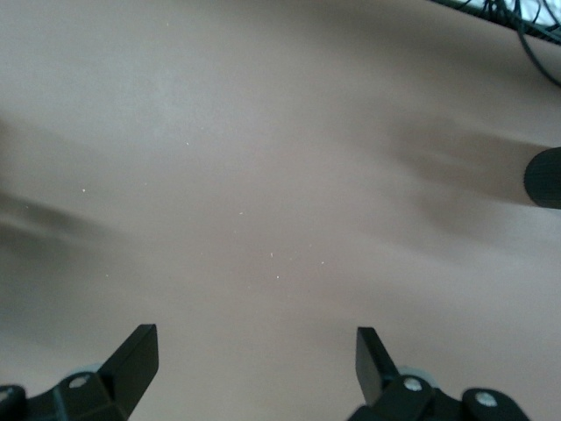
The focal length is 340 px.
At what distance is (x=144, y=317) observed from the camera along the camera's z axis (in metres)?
0.574

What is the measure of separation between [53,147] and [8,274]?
23.3 centimetres

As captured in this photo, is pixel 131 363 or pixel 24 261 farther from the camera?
pixel 24 261

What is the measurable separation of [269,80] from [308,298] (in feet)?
1.179

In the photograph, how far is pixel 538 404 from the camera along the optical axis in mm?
567

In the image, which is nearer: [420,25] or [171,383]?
[420,25]

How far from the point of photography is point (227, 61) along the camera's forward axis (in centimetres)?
53.6

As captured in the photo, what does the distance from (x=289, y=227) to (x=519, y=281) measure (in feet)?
1.272

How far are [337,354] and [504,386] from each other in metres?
0.287

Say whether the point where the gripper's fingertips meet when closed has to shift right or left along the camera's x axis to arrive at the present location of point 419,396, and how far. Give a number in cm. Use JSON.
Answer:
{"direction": "right", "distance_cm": 5.1}

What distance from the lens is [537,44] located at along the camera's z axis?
0.521m

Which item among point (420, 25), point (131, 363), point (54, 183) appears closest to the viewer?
point (131, 363)

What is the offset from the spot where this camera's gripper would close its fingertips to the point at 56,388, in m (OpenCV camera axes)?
(-0.058, -0.006, -0.061)

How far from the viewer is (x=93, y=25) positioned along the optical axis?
1.763ft

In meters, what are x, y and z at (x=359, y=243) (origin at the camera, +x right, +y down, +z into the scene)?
(0.126, 0.051, 0.554)

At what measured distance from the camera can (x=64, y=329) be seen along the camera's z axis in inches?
22.83

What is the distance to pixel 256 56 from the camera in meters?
0.534

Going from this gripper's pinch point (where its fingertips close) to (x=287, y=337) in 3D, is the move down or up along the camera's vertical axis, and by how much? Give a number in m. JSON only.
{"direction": "down", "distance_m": 0.151}

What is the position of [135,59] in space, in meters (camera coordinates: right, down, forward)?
(-0.236, -0.245, 0.540)

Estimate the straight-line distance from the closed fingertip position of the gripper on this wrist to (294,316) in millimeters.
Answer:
420

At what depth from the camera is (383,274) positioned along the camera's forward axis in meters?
0.557

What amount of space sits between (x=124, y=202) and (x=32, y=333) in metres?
0.286

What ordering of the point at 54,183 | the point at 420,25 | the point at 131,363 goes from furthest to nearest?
the point at 54,183, the point at 420,25, the point at 131,363

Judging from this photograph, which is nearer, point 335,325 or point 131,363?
point 131,363

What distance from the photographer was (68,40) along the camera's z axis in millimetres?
540

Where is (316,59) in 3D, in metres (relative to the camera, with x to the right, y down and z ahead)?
(0.054, -0.240, 0.532)

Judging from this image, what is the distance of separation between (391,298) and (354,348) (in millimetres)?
105
